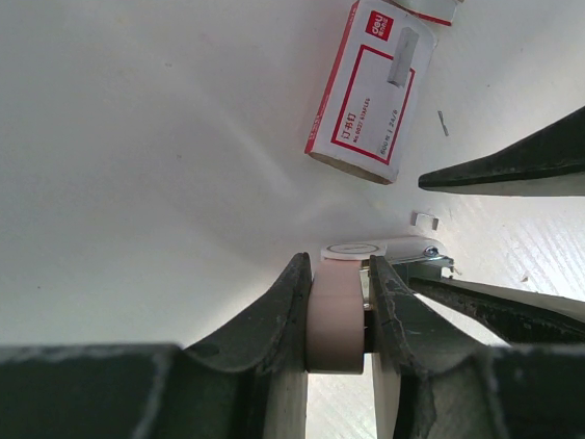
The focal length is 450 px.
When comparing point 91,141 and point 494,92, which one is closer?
point 91,141

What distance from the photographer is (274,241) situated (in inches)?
7.14

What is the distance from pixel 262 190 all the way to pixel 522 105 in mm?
148

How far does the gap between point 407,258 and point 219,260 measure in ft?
0.259

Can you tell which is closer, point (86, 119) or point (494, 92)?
point (86, 119)

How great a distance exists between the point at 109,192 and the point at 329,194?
0.270 ft

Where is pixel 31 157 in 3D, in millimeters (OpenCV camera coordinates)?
(-83, -20, 153)

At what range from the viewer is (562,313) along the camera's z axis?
11.0 cm

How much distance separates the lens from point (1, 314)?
0.502ft

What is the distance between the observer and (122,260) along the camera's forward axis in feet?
0.537

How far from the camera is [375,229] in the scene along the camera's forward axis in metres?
0.196

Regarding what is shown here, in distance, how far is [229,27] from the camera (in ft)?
0.562

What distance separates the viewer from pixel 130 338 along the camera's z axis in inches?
6.53

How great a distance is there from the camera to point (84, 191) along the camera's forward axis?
159 mm

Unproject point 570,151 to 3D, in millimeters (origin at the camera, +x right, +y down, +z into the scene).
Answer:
(71, -17, 106)

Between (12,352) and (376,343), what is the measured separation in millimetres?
83

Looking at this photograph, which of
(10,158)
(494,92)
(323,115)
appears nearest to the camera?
(10,158)

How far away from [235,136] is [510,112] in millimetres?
144

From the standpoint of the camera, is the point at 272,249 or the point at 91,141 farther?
the point at 272,249

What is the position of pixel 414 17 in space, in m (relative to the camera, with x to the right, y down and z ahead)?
(0.050, -0.083, 0.178)

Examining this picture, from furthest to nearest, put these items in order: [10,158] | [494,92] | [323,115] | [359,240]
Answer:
[494,92], [359,240], [323,115], [10,158]

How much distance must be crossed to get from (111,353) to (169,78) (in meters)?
0.146

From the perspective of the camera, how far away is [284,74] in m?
0.179
